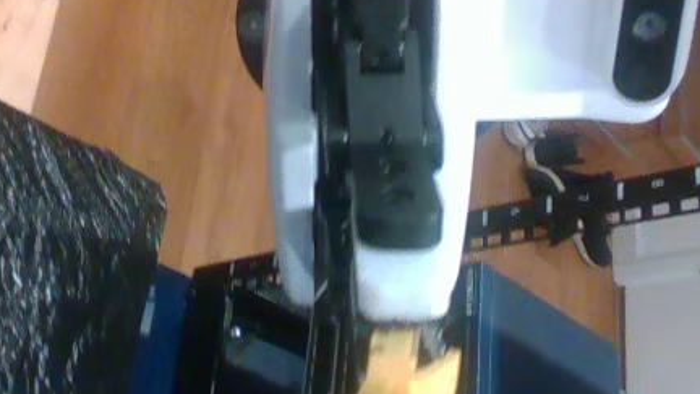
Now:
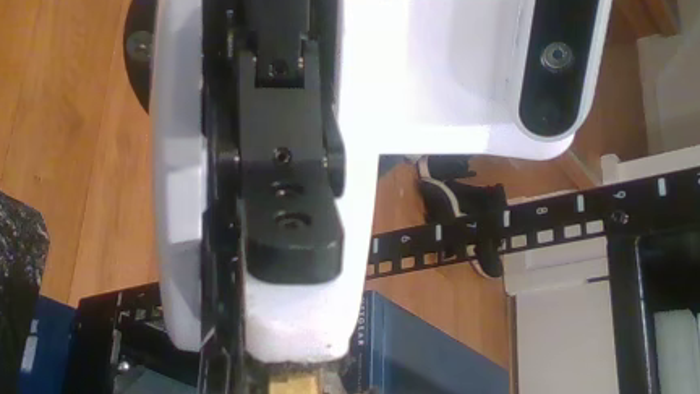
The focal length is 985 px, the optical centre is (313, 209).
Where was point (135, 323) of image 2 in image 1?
[246, 292]
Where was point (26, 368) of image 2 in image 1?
[145, 331]
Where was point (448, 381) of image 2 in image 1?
[554, 354]
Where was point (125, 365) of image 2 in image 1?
[237, 331]
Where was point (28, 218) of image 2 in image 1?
[148, 188]
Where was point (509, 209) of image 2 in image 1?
[623, 182]
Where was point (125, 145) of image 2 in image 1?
[233, 128]
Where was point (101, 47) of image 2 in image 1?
[211, 33]
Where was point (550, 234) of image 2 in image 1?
[665, 207]
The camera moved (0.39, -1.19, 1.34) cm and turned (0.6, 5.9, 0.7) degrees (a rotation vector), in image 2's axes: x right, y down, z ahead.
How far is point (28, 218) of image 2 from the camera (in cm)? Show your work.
In image 1: (148, 188)
Lens distortion: small
With the camera's turn undone = (148, 188) rotated by (-0.6, -5.9, -0.7) degrees = (41, 201)
Disparity in y = 201 − 218 = -17 px
Pixels from centre = 201 − 209 = -8 px
Depth = (focal length × move down − pixels from centre × move ahead) / disparity = (985 × (-1.19) − (-8) × 1.34) / (-17) = (-1172.15 − (-10.72)) / (-17) = -1161.43 / (-17) = 68.3 cm
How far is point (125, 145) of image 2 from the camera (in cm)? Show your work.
In image 1: (233, 128)
Lens distortion: small
With the camera's turn undone = (233, 128) rotated by (-0.6, -5.9, -0.7) degrees = (129, 139)
Disparity in y = 139 − 145 = -6 px, too small to triangulate
Estimated depth ≈ 207.8 cm
